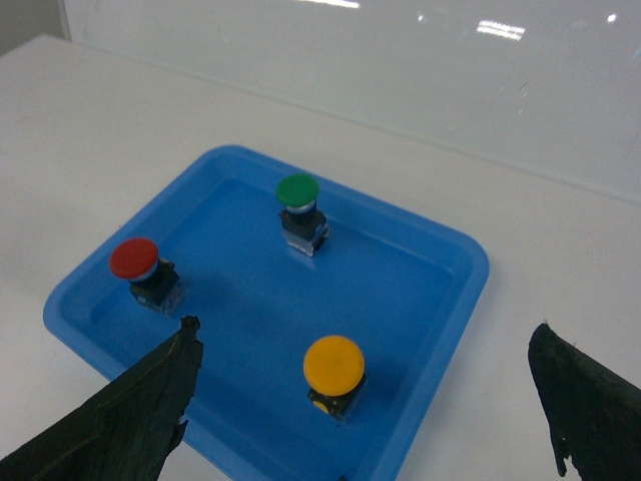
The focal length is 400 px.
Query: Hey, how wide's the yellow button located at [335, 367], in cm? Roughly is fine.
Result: I'd estimate 4 centimeters.
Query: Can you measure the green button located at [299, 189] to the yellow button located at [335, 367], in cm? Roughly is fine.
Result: Roughly 16 centimeters.
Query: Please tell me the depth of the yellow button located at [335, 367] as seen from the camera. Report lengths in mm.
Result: It's about 249 millimeters away.
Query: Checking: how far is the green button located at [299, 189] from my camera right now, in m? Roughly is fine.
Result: About 0.34 meters from the camera.
